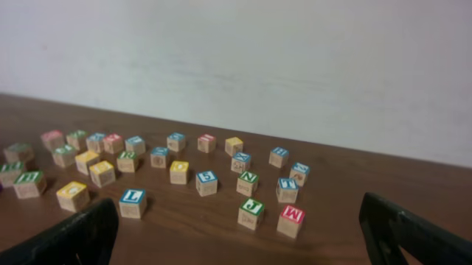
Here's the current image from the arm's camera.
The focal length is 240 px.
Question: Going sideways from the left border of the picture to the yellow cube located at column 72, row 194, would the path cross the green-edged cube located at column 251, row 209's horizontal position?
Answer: no

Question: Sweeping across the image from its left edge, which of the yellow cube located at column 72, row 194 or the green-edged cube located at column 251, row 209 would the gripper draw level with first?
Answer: the yellow cube

